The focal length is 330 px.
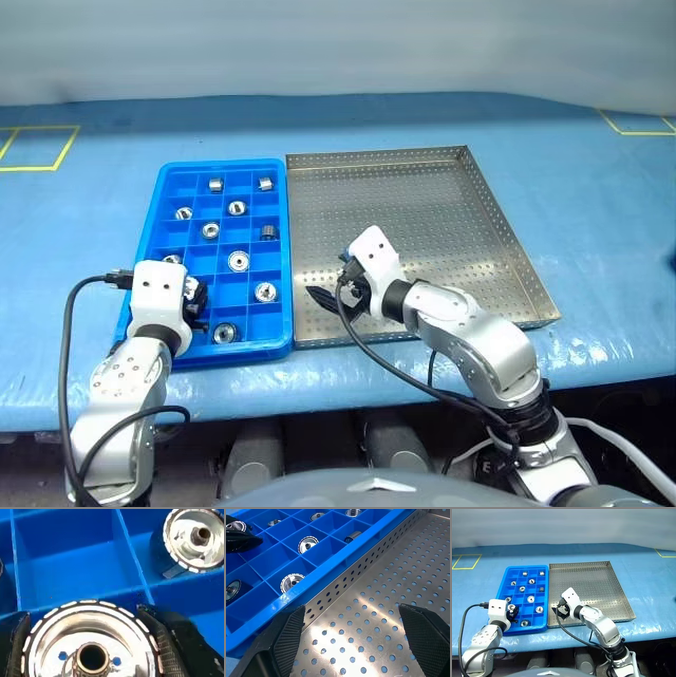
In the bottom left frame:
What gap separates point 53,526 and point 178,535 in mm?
64

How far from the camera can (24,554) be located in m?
0.17

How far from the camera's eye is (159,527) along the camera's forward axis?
166 mm

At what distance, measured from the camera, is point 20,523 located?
0.530 feet

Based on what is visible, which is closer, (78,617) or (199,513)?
(78,617)

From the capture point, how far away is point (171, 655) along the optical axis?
3.23 inches

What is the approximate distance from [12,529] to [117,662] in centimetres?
9.3

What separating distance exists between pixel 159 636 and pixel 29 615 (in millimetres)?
40

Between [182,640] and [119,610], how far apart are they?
21mm

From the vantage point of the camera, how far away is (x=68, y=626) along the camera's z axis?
9.6cm

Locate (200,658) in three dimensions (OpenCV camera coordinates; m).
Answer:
(0.019, 0.014, 0.078)

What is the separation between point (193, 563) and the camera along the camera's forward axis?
160 millimetres

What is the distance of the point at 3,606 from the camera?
15.9 cm

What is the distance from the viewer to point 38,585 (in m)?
0.18

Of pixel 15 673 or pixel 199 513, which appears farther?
pixel 199 513

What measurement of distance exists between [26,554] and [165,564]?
73 mm

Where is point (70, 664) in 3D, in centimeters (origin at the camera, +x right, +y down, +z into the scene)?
(-1.1, 2.0, 9.1)

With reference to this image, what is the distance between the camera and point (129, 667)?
0.301ft

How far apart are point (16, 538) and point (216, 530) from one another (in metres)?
0.10

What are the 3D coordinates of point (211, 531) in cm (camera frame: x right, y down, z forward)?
(4.7, -3.0, 16.5)

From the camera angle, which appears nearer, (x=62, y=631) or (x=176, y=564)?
(x=62, y=631)
